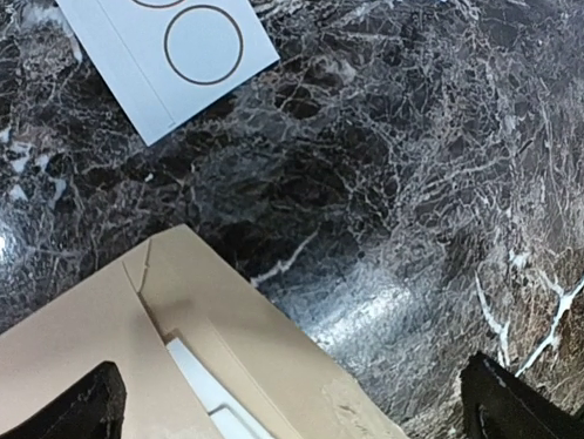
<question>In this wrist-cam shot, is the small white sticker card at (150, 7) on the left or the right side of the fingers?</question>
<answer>left</answer>
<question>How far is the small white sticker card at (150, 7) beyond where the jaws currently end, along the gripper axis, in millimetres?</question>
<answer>91 mm</answer>
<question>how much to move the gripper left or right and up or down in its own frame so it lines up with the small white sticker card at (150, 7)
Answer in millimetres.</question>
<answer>left: 55 mm and up: 88 mm</answer>
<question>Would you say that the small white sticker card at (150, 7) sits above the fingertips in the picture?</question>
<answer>yes</answer>
